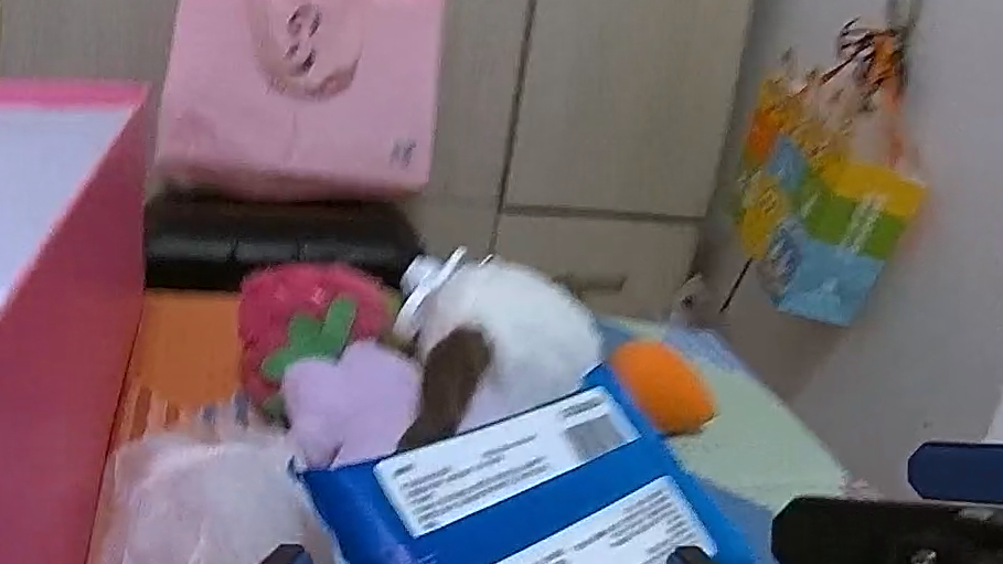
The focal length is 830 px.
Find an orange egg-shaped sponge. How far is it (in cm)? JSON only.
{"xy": [667, 379], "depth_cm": 35.4}
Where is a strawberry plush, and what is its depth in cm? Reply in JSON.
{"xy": [308, 329], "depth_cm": 31.3}
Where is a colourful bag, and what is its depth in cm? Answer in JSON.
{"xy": [827, 208], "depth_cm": 80.9}
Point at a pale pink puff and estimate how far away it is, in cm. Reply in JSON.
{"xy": [198, 517], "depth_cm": 19.5}
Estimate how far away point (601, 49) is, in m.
1.09
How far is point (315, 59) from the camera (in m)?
0.89
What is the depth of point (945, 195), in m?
0.77
